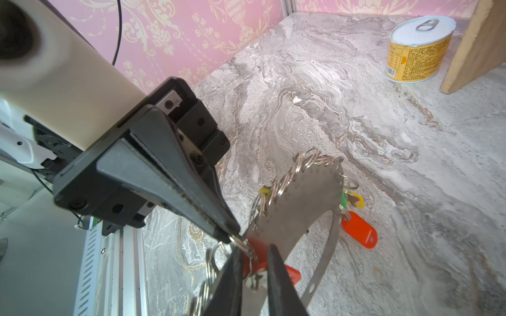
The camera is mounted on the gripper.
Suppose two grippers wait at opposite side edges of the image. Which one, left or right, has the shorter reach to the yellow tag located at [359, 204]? Right
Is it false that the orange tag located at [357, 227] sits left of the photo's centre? Yes
